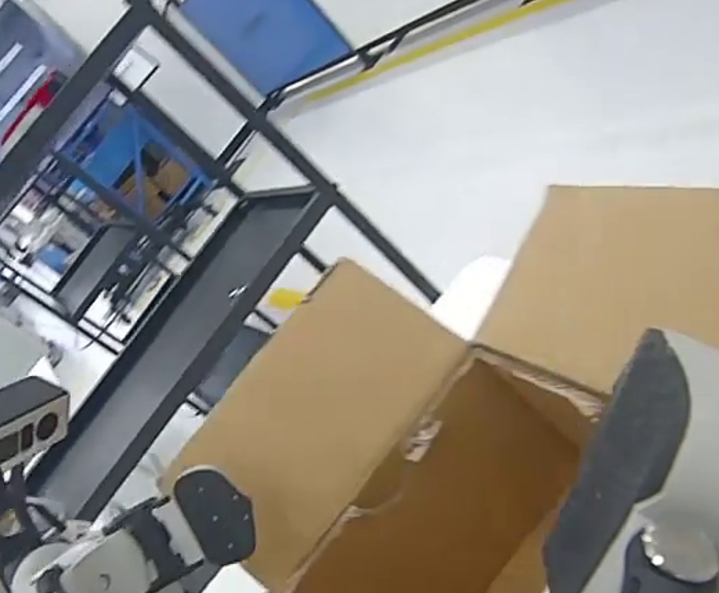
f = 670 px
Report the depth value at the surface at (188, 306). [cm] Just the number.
104
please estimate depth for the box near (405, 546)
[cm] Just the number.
47
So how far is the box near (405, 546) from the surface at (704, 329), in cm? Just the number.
25
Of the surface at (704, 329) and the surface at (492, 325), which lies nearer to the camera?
surface at (704, 329)
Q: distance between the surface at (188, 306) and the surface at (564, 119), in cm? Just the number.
145
